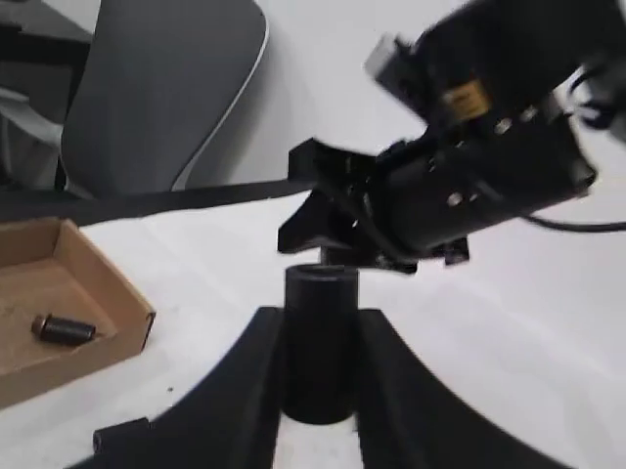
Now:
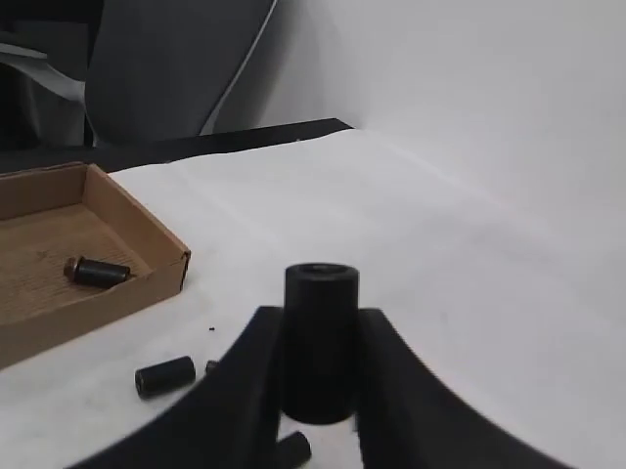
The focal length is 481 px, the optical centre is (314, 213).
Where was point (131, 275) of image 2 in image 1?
[96, 334]
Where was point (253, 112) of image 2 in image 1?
[227, 169]
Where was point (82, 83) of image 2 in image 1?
[60, 127]
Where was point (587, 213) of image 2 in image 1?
[533, 282]
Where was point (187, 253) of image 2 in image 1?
[152, 313]
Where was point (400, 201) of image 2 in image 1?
hidden
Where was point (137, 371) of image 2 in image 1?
[95, 432]
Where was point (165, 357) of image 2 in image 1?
[123, 417]
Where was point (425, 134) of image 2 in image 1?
hidden
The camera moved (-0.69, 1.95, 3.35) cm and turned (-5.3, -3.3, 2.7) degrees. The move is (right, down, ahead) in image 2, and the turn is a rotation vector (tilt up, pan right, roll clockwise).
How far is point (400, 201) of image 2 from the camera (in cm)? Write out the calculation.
Same point in image 1: hidden, so can't triangulate
Depth by eye ≈ 63.0 cm
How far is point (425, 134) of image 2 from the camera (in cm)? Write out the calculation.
Same point in image 1: hidden, so can't triangulate
Depth by eye ≈ 77.1 cm
